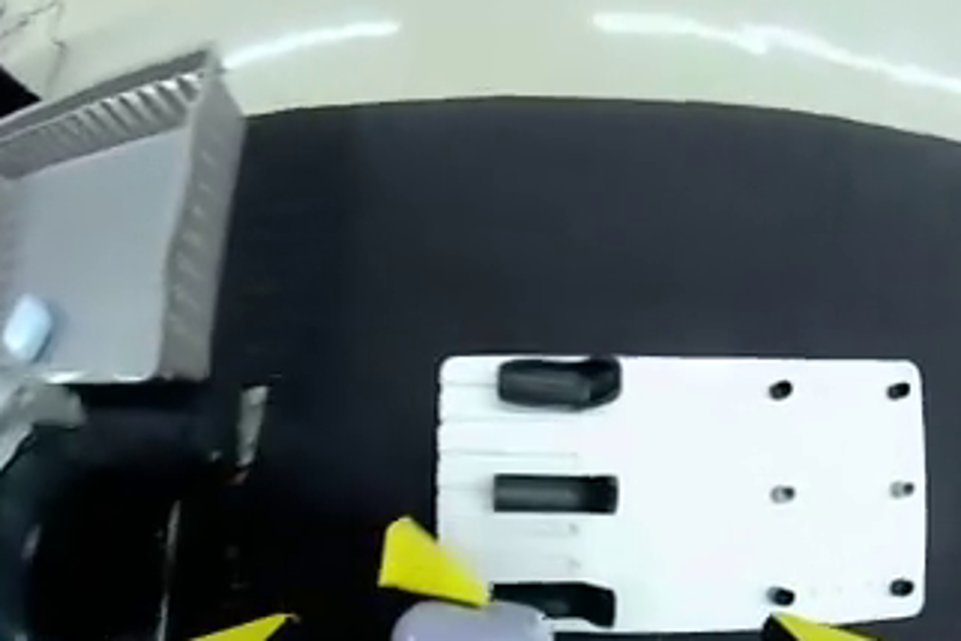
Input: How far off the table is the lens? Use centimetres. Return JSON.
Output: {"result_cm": 36.1}
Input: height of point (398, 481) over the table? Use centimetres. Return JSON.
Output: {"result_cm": 0.0}
